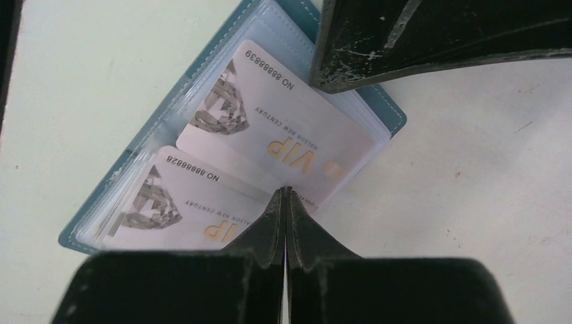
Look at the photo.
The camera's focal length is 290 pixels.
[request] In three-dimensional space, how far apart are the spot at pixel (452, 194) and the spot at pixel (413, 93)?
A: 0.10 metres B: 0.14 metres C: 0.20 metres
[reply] A
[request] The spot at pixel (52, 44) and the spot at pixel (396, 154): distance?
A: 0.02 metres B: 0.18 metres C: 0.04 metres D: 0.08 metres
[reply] B
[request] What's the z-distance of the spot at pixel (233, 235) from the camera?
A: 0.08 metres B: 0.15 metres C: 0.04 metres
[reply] B
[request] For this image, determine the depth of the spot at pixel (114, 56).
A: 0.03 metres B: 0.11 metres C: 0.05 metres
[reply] B
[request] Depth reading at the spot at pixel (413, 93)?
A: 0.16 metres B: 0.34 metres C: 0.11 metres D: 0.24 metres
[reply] A
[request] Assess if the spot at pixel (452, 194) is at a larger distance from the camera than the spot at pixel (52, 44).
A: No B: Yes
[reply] B
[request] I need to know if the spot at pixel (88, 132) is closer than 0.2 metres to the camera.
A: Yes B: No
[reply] A
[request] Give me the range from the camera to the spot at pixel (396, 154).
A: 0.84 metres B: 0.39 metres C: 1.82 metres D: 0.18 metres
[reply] D
